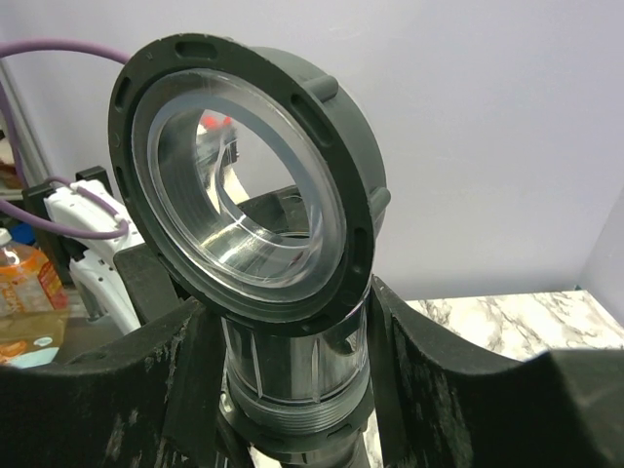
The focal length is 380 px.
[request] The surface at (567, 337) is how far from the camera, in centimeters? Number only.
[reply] 71.5
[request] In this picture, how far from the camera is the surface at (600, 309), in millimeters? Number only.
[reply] 774
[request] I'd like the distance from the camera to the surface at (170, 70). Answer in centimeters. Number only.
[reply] 7.8
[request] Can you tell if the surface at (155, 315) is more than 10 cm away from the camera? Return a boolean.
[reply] true
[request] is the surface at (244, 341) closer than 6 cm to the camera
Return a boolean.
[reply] false
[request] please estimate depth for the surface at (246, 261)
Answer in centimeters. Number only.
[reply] 10.7
